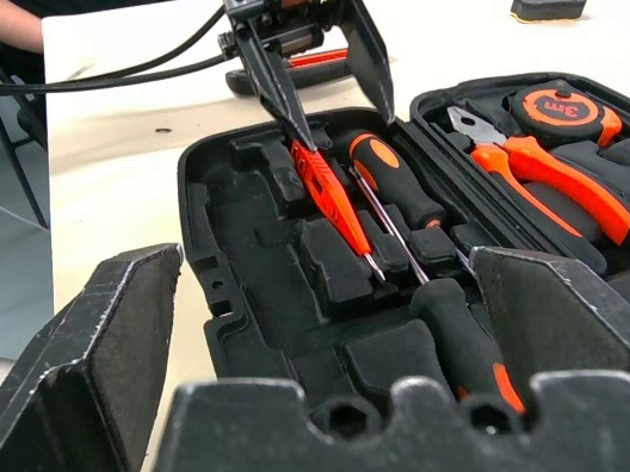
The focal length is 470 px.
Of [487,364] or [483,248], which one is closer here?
[483,248]

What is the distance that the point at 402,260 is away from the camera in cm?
22.0

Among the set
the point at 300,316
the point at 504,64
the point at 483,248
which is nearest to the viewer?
the point at 483,248

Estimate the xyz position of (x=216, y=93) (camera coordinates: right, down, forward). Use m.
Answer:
(-0.084, -0.122, 0.400)

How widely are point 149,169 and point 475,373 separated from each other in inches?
9.67

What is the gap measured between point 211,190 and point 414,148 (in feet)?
0.411

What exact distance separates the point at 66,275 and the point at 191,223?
0.077 metres

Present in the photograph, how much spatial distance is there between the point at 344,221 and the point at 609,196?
135 mm

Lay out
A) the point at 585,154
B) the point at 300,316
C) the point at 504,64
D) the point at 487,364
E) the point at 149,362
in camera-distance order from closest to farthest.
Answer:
the point at 149,362 → the point at 487,364 → the point at 300,316 → the point at 585,154 → the point at 504,64

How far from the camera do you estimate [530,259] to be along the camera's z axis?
3.21 inches

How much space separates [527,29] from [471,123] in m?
0.267

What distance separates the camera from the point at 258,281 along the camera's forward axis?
0.231m

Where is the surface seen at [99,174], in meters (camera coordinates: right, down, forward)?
(-0.149, -0.043, 0.318)

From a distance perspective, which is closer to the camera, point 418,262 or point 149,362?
point 149,362

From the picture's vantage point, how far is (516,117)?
31.2 centimetres

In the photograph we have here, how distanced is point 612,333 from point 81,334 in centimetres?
7.0

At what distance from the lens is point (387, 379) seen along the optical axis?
0.582 ft

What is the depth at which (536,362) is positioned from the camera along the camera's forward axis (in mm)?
80

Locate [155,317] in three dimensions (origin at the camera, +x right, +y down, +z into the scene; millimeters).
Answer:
(-28, 14, 82)

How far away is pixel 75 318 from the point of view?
63 mm

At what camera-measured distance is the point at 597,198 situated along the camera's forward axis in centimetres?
24.4

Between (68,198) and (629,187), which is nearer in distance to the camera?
(629,187)

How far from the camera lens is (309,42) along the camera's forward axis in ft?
0.930
